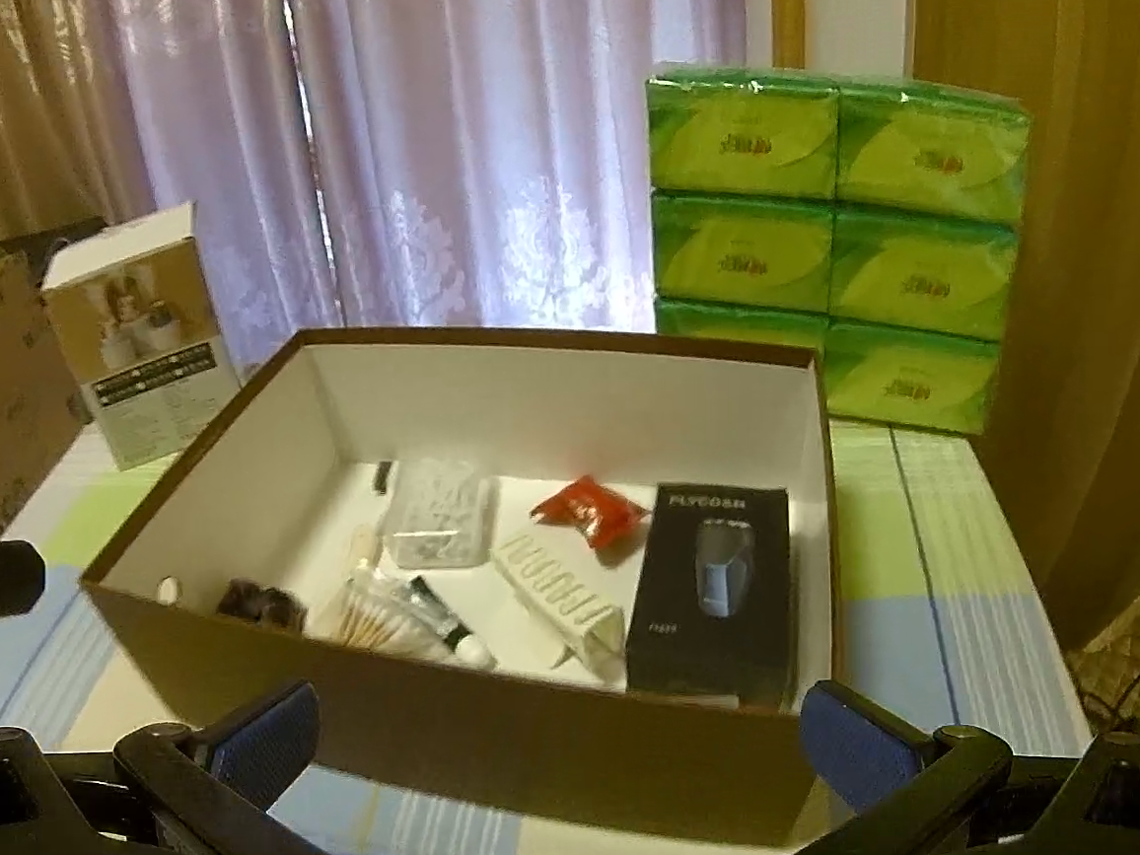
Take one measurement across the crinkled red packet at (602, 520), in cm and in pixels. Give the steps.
Actual span ≈ 5.2 cm
Endpoints: (556, 494), (627, 535)
Span in the image = √((627 − 556)² + (535 − 494)²) = 82 px
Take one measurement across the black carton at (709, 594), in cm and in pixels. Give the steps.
Actual span ≈ 7.7 cm
Endpoints: (638, 590), (790, 599)
Span in the image = √((790 − 638)² + (599 − 590)²) = 152 px
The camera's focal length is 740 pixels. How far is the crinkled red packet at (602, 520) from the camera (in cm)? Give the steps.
Depth = focal length × actual span ÷ span in the image = 740 × 5.2 ÷ 82 = 46.9 cm
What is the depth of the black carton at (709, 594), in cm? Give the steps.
Depth = focal length × actual span ÷ span in the image = 740 × 7.7 ÷ 152 = 37.5 cm
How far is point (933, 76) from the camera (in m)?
0.44
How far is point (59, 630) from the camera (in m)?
0.43
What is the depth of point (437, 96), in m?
1.23
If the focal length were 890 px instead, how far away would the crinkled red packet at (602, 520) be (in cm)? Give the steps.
Depth = focal length × actual span ÷ span in the image = 890 × 5.2 ÷ 82 = 56.4 cm
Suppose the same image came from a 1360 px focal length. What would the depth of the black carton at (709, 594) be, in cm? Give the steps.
Depth = focal length × actual span ÷ span in the image = 1360 × 7.7 ÷ 152 = 68.9 cm
